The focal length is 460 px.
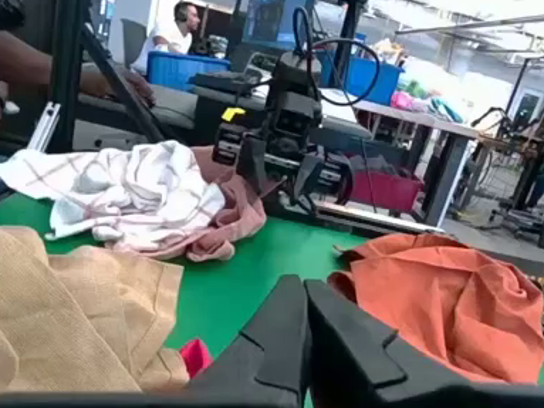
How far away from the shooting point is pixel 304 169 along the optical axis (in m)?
0.62

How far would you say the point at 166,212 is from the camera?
0.56 metres

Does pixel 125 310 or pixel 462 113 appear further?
pixel 462 113

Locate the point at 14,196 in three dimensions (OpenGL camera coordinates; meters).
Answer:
(-0.335, 0.009, -0.584)

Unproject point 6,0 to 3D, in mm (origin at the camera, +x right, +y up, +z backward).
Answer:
(-467, 356, -795)

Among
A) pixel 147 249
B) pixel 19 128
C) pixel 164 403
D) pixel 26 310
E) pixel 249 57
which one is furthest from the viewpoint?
pixel 249 57

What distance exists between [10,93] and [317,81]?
1.853 ft

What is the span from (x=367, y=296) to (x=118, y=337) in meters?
0.35

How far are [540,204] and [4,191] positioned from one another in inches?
157.00

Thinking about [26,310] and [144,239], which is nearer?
[26,310]

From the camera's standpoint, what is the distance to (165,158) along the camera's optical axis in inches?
23.69

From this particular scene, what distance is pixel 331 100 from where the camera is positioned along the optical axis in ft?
3.86

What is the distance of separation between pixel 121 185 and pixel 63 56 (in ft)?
0.80

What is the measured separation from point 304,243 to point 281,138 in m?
0.16

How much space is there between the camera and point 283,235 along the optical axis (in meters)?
0.69

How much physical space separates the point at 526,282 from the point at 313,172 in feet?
0.97

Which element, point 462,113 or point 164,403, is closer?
point 164,403

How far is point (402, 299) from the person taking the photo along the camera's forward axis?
0.53 m

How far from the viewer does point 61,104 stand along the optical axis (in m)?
0.70

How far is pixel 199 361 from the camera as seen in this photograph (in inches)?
11.50

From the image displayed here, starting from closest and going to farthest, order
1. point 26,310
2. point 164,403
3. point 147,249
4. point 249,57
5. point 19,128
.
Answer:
point 164,403, point 26,310, point 147,249, point 19,128, point 249,57

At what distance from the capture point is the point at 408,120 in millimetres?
2063

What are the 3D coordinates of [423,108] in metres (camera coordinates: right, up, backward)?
(0.717, 0.449, -2.212)
